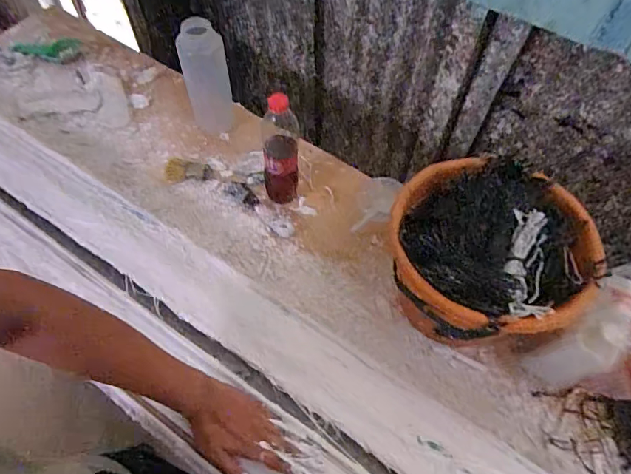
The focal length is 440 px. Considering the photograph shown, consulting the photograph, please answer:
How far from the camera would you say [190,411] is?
0.54m

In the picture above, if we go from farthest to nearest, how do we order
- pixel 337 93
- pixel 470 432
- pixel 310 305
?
pixel 337 93 → pixel 310 305 → pixel 470 432

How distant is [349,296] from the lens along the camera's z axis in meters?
0.75

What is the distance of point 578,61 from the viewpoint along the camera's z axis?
3.246ft

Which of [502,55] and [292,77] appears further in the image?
[292,77]

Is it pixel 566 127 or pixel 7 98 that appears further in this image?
pixel 566 127

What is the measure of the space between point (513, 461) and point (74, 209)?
80.0cm

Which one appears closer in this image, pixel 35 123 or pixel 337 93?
pixel 35 123

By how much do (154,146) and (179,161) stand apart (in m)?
0.07

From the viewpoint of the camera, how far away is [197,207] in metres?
0.85

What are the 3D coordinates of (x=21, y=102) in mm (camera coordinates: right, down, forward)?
(-640, -289, 974)

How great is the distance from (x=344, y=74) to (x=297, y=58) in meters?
0.19

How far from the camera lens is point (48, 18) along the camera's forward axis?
3.802 ft

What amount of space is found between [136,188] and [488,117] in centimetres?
91.0

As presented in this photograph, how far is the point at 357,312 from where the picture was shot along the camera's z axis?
0.73m

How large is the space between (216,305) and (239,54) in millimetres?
1293

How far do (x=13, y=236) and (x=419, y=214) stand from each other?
2.209ft

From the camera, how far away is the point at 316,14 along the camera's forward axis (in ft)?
4.70

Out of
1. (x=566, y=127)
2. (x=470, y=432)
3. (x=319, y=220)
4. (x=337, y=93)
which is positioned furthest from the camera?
(x=337, y=93)

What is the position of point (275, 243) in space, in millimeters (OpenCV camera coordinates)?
(-75, 15, 825)

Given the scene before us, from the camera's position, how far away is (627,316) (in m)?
0.58

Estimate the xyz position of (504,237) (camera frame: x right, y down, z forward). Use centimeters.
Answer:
(26.1, 0.3, 62.6)

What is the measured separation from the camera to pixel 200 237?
0.81 m
